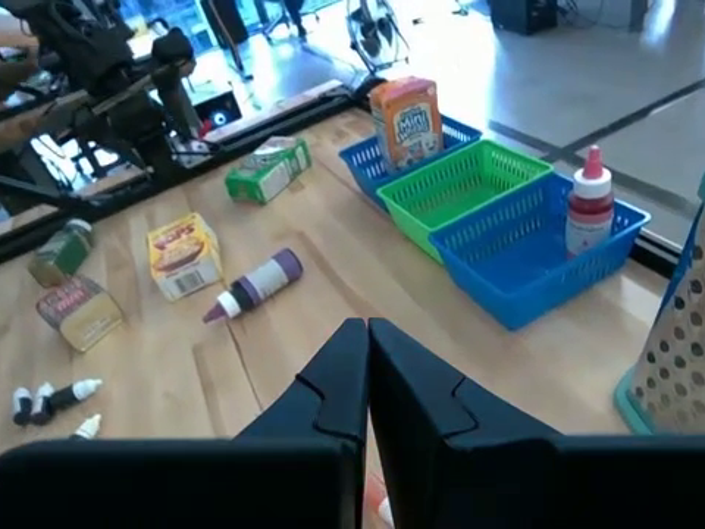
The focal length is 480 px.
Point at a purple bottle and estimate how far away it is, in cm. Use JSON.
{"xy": [278, 272], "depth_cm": 51.6}
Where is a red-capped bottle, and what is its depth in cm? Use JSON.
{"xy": [591, 199], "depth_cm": 38.4}
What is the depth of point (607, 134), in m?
2.102
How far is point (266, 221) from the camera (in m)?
0.655
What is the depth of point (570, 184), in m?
0.455
